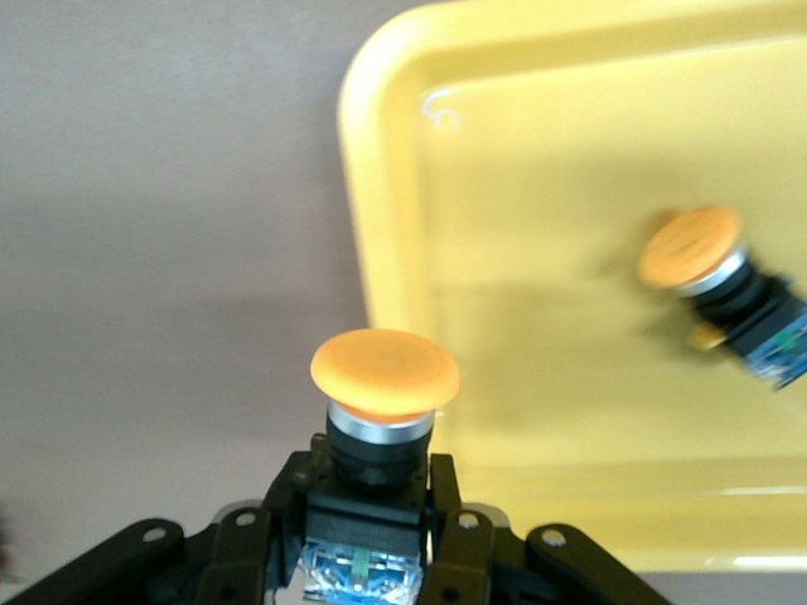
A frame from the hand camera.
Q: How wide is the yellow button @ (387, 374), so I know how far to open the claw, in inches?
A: It's about 1.4 inches across.
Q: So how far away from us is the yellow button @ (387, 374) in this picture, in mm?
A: I'd say 119 millimeters.
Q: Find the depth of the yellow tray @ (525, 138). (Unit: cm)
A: Close to 20.0 centimeters.
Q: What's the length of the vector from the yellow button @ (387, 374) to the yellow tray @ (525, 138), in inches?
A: About 5.1 inches apart.
